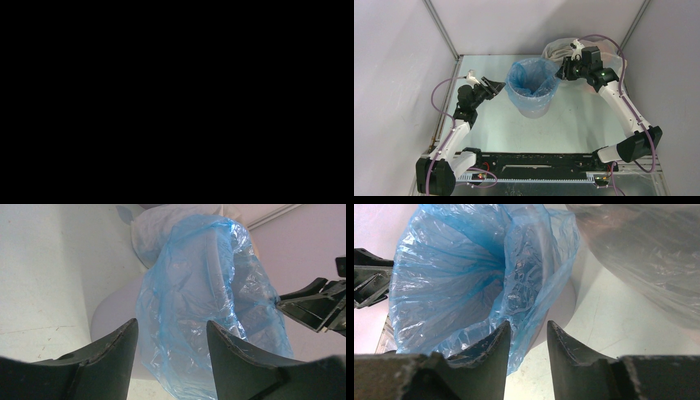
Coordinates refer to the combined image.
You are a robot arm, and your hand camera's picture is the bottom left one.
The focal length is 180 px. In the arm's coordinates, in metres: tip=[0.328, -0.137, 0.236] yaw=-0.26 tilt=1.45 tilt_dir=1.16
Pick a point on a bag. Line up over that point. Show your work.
Bag: at (204, 293)
Going straight down, the gripper lands at: (60, 357)
Error right in the picture ≈ 0.025 m
Error up in the picture ≈ 0.034 m
Picture right, in the arm's axes = (cos(yaw), sin(yaw)) = (cos(-0.26), sin(-0.26)) = (0.966, -0.257)
Picture up, in the arm's axes = (-sin(yaw), cos(yaw)) = (0.257, 0.966)
Move = error right × picture right + error up × picture up = 0.025 × (0.966, -0.257) + 0.034 × (0.257, 0.966) = (0.033, 0.026) m
Goal = tip + move = (0.328, -0.137) + (0.033, 0.026) = (0.361, -0.111) m
Length of the move = √(0.033² + 0.026²) = 0.042 m
Lined up to begin with (within 0.02 m)? 0.042 ≥ 0.02, so no
